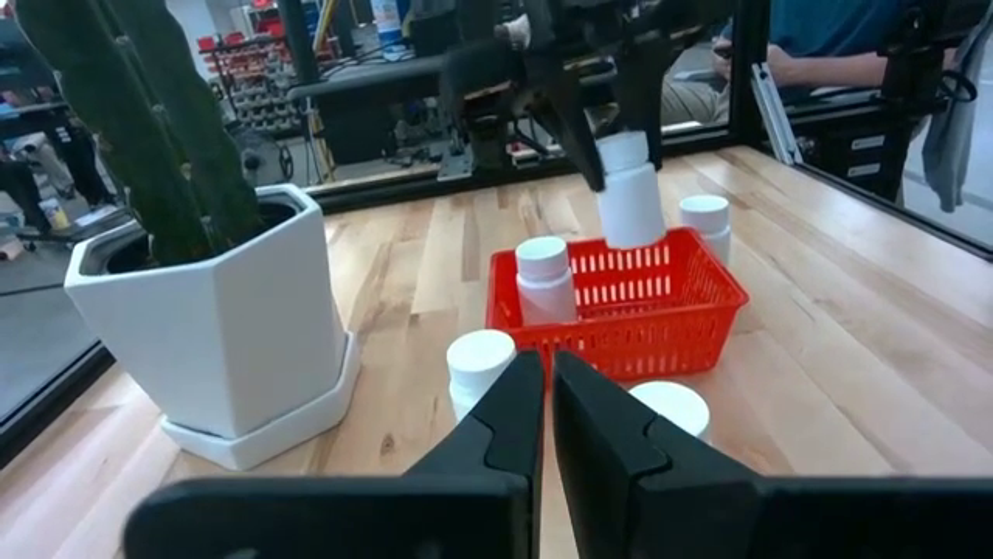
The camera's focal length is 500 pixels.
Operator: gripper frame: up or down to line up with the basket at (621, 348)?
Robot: Down.
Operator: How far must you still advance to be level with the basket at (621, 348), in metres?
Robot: 0.188 metres.
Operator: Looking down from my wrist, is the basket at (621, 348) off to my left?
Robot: No.
